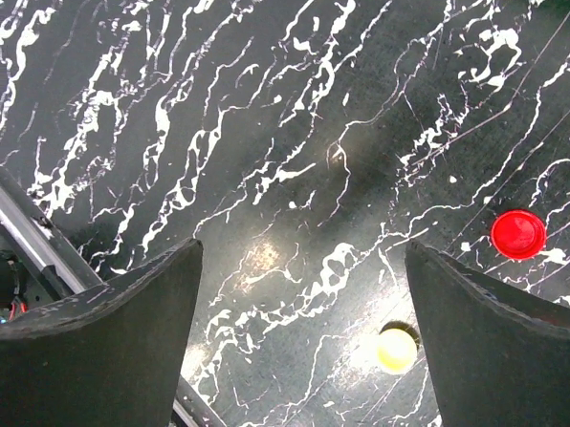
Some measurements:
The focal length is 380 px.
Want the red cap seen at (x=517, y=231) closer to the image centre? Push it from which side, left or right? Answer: right
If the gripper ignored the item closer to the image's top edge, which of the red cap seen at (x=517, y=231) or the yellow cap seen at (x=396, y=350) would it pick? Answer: the yellow cap
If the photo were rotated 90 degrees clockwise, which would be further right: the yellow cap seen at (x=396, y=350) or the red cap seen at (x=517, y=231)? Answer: the red cap
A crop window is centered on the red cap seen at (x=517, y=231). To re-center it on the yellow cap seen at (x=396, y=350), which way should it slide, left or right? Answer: left
